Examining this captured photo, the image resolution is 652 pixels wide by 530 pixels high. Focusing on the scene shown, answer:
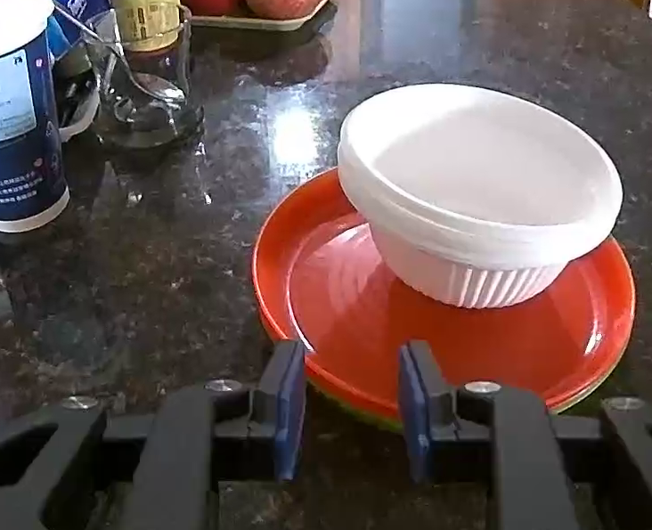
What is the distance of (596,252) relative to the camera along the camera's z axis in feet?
1.094

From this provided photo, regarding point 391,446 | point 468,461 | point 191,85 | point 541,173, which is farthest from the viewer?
point 191,85

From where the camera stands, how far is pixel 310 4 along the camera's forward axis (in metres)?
0.622

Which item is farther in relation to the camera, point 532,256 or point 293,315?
point 293,315

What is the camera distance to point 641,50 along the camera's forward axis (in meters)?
0.622

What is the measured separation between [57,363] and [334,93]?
1.064 feet

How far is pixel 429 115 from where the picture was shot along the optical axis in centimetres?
32.8

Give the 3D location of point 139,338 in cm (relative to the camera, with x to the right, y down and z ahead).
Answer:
(-9.6, 3.9, 33.4)

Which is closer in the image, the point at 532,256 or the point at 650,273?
the point at 532,256

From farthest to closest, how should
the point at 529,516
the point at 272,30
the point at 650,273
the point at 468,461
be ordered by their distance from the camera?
the point at 272,30
the point at 650,273
the point at 468,461
the point at 529,516

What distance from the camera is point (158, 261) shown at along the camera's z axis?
14.96 inches

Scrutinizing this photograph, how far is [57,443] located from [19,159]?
1.089 ft

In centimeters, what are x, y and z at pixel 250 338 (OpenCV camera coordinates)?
(-3.8, 3.7, 33.4)

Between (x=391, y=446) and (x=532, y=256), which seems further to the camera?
(x=391, y=446)

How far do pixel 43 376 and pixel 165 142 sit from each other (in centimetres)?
22.3

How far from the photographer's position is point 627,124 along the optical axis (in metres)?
0.498

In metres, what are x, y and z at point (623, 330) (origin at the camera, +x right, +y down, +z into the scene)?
(0.137, 0.032, 0.286)

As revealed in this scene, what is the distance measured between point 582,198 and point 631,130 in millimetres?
252

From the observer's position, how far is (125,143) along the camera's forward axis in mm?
465

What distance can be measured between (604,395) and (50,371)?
274mm

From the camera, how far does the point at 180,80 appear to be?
1.616 ft

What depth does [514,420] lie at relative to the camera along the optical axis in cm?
9.2

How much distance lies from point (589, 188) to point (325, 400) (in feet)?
0.513
